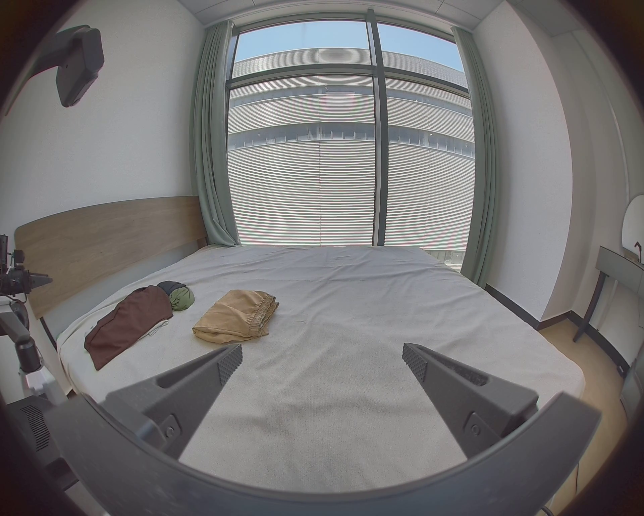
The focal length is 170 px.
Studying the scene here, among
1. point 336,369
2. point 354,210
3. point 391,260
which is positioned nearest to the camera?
point 336,369

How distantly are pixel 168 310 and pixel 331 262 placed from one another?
0.868 m

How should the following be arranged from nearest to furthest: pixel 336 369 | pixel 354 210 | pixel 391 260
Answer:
pixel 336 369, pixel 391 260, pixel 354 210

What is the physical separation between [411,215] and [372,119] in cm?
94.6

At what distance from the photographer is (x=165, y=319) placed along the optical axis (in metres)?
0.480

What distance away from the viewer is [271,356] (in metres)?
0.399

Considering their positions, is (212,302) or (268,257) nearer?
(212,302)

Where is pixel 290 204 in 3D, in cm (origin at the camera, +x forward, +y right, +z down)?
(148.5, -27.2, -48.1)

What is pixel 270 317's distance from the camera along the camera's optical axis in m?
0.542

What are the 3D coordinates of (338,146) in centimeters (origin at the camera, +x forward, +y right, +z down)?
(134.8, 15.0, -96.7)

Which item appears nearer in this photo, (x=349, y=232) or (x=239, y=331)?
(x=239, y=331)

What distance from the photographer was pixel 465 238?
1381 mm

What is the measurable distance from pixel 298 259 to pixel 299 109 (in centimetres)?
131.6

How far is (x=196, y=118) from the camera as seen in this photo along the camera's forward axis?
1063mm

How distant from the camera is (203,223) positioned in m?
1.431

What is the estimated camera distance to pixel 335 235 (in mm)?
1590

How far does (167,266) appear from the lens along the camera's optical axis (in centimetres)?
102.1

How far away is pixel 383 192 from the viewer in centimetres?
133.9

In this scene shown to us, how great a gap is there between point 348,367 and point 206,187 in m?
1.629

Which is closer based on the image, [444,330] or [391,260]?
[444,330]

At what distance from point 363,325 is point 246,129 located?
69.02 inches

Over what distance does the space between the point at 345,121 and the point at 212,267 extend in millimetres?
1566

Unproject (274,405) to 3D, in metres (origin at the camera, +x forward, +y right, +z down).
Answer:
(0.277, -0.092, 0.292)
